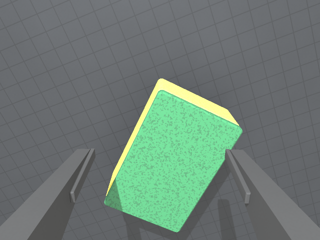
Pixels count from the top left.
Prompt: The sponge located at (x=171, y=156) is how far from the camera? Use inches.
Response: 6.8 in.

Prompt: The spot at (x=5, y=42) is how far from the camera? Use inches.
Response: 7.3 in.

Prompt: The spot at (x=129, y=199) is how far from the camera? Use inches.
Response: 7.3 in.

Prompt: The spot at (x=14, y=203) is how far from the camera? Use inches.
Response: 9.1 in.

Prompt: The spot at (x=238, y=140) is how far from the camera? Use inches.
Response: 8.3 in.

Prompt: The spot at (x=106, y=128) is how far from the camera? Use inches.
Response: 8.2 in.

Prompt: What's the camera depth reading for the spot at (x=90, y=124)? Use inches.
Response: 8.2 in or so.

